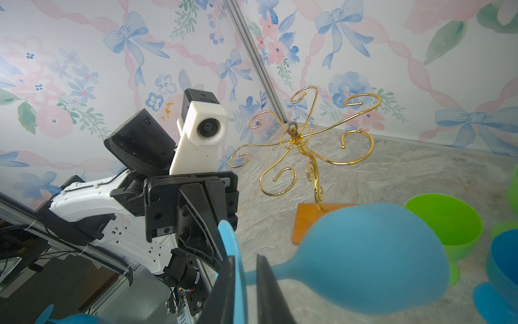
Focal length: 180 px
<question>Moving forward 30 cm along where it's aimed, does the hand stay short of the green bowl @ (448, 215)? (Y/N)</question>
<answer>N</answer>
<question>Would the gripper have to move left or right to meet the green bowl @ (448, 215)?</question>
<answer>right</answer>
